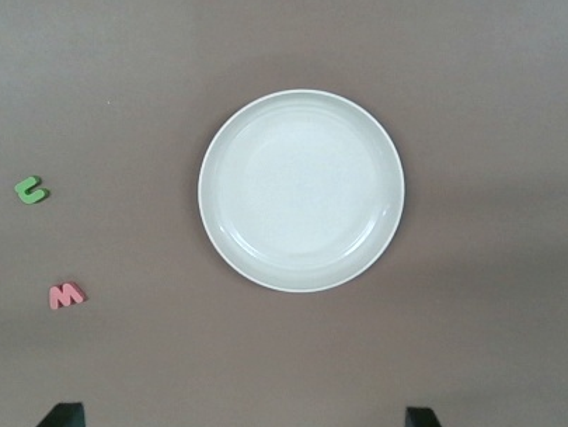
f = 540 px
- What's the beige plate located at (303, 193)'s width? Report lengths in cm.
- 19.9 cm
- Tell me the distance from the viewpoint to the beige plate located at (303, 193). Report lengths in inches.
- 21.2 in
